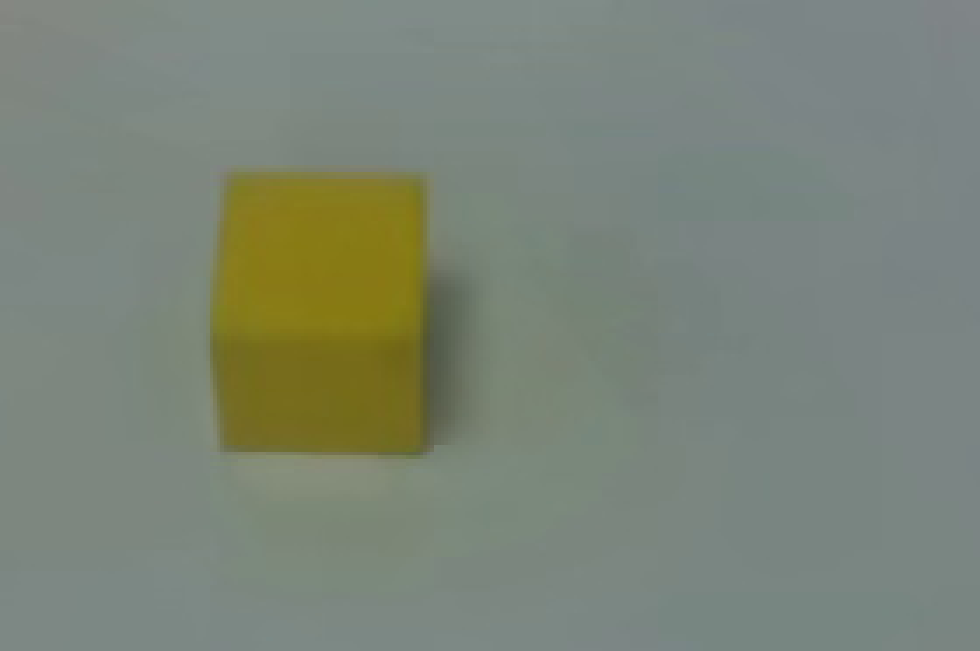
> How wide does the yellow cube @ (320, 250) measure in cm? No need to be exact.
4 cm
> what depth is the yellow cube @ (320, 250) at
Use cm. No need to be exact.
40 cm
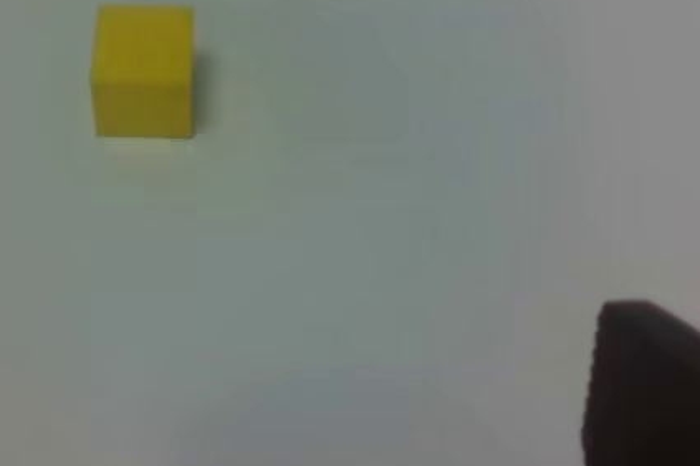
> what depth is the yellow cube @ (143, 42) at
Use cm. No need to be exact.
40 cm
